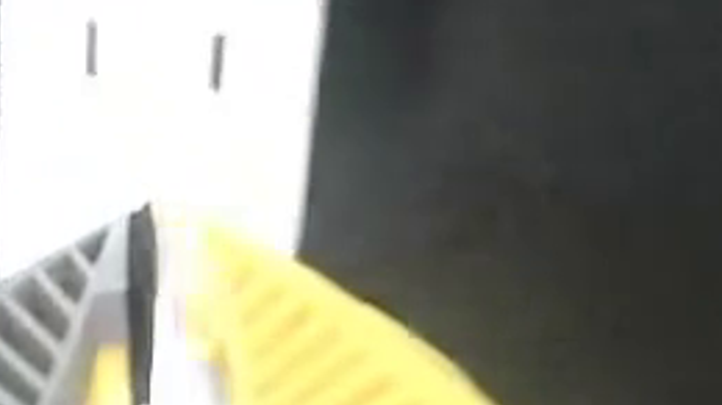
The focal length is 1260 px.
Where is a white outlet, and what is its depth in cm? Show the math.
Position in the image: (159, 45)
Opposite edges: (1, 94), (315, 101)
Span in pixels = √((315 − 1)² + (101 − 94)²) = 314 px
Real span ≈ 3.0 cm
Depth = focal length × real span ÷ span in pixels = 1260 × 3.0 ÷ 314 = 12.0 cm
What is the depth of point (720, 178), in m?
0.141
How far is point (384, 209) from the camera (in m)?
0.145
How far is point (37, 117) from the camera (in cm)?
12.2
